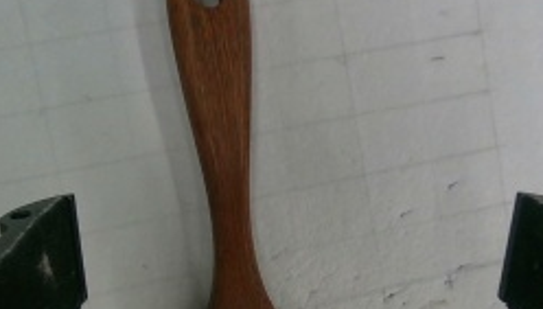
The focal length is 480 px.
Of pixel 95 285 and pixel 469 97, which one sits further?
pixel 469 97

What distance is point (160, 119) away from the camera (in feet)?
0.484

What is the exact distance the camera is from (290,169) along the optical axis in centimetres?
15.5

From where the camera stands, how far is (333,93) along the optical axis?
0.157 m

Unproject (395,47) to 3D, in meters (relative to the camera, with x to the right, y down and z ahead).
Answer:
(0.040, -0.034, 0.161)

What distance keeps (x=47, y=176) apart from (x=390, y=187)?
0.361 feet

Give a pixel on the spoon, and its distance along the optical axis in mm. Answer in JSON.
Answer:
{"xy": [233, 264], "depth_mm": 142}

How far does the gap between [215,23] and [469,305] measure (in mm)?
128

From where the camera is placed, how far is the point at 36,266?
0.241 feet

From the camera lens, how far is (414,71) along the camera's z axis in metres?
0.162

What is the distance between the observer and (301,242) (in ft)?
0.511

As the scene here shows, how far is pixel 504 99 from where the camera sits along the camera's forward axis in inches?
6.62

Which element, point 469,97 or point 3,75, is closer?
point 3,75

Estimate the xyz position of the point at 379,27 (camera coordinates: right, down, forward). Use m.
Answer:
(0.035, -0.041, 0.160)

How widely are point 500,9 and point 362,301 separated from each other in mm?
108

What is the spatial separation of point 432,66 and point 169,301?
11.5 cm

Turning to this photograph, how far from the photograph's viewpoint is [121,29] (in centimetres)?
14.5
